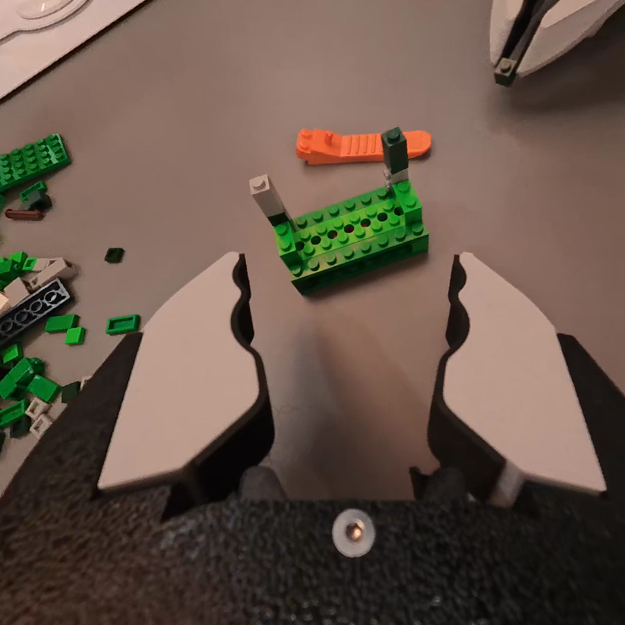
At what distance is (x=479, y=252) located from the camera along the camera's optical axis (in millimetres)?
159

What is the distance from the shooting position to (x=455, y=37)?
0.671ft

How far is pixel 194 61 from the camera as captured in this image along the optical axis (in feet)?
0.860

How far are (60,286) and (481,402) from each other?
22.5cm

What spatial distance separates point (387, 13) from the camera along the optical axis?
22.7 cm

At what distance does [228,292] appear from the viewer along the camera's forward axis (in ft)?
0.347

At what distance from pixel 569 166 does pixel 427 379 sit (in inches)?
4.92

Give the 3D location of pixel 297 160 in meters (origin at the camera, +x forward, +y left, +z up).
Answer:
(0.205, 0.007, 0.089)

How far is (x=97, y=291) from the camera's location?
211mm

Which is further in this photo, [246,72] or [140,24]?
[140,24]

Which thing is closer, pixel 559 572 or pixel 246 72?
pixel 559 572

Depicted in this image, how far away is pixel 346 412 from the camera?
154 mm

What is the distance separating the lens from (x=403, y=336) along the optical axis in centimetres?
15.7

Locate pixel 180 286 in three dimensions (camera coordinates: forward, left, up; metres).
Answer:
(0.198, 0.067, 0.015)

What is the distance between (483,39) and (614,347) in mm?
193

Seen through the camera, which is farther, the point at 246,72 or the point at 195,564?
the point at 246,72

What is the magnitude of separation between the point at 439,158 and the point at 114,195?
19.6 centimetres

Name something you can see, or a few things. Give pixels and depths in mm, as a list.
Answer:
- desk (574,220): 151 mm
